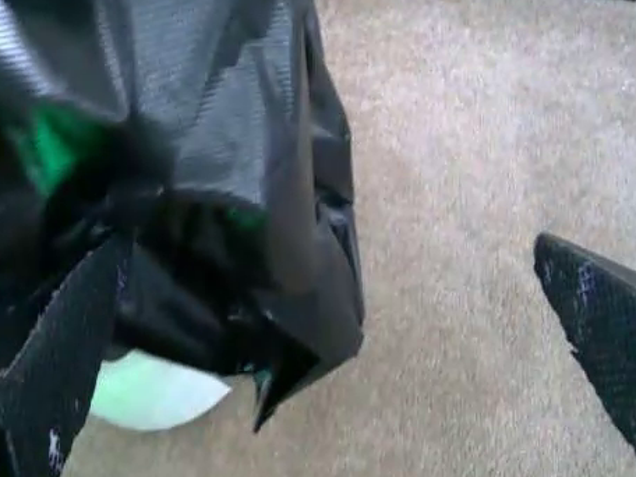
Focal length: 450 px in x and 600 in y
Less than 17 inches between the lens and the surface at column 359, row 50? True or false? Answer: false
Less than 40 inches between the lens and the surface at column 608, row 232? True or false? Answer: true
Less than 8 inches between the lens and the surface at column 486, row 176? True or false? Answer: false
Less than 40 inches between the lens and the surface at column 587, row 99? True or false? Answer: true
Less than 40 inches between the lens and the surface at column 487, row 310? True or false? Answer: true
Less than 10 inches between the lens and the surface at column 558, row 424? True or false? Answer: false
